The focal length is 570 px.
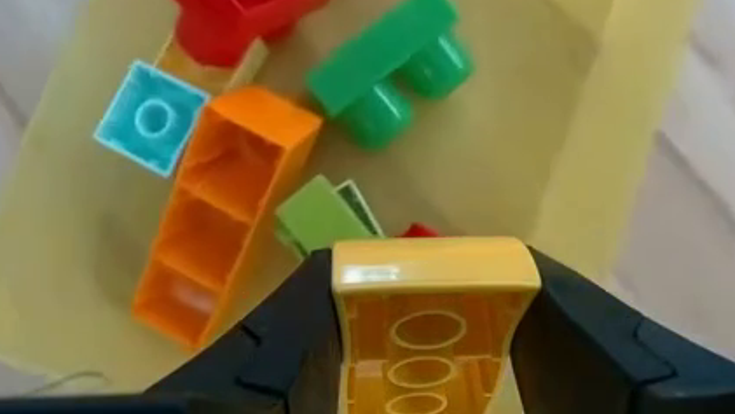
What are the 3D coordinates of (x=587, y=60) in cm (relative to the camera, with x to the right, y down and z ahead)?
(9.7, -6.5, 24.6)

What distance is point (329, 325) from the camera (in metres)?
0.082

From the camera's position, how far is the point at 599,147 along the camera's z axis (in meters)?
0.243

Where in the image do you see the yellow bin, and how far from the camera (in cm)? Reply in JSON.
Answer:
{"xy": [645, 65], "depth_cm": 24.6}

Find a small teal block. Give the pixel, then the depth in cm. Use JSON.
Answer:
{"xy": [151, 117], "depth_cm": 20.3}

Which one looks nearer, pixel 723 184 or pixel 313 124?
pixel 313 124

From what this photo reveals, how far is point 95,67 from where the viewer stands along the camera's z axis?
248mm

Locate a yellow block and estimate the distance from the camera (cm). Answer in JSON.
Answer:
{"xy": [432, 336], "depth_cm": 9.6}

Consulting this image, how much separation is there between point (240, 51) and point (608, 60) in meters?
0.158

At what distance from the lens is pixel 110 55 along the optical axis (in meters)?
0.249

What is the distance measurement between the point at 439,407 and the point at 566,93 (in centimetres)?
17.4

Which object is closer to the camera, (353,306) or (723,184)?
(353,306)

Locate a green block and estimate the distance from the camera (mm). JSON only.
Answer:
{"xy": [386, 65], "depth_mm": 214}

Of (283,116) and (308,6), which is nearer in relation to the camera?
(283,116)

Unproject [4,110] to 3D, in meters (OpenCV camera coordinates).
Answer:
(-0.158, -0.042, 0.247)

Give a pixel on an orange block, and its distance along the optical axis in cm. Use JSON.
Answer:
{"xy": [217, 213], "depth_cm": 20.6}

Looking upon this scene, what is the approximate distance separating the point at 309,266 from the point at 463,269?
26 mm

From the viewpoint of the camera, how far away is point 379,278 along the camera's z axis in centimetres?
8.7

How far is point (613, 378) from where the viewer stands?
0.209 ft

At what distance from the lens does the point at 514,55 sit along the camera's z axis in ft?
0.810

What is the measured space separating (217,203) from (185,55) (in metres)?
0.064

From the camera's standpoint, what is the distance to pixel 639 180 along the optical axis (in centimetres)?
24.2
